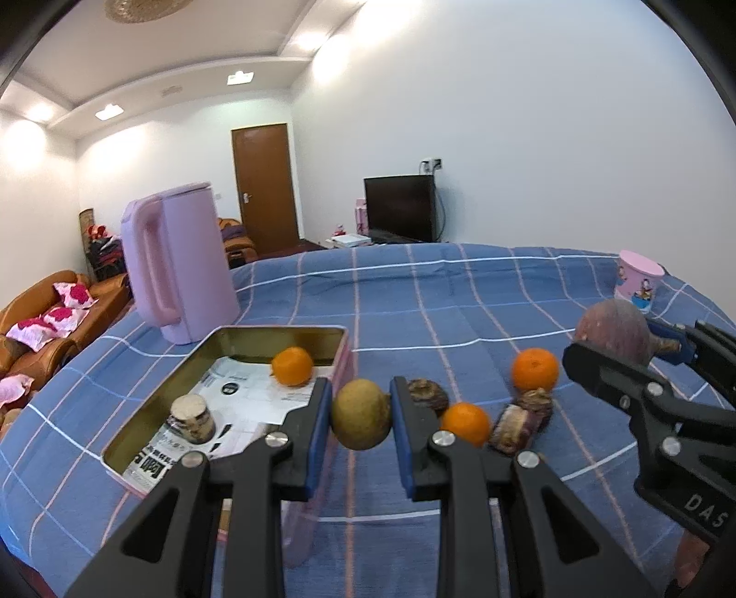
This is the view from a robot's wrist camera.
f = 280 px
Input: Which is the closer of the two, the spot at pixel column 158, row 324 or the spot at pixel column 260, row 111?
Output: the spot at pixel column 158, row 324
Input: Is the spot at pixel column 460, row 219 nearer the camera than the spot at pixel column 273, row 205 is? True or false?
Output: true
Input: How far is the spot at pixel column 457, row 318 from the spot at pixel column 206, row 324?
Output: 33.8 cm
